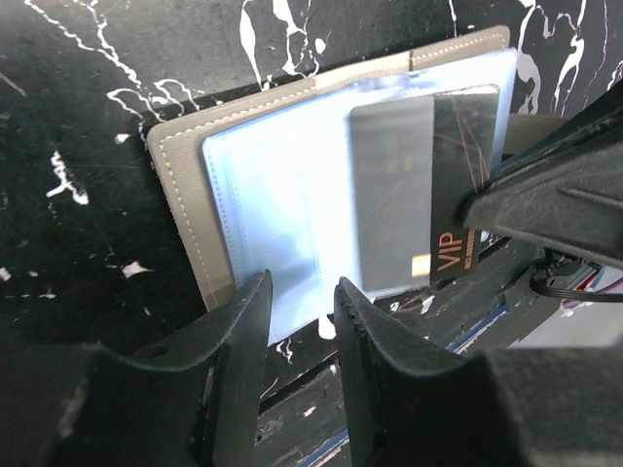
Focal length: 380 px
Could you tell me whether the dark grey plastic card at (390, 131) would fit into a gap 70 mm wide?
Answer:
Yep.
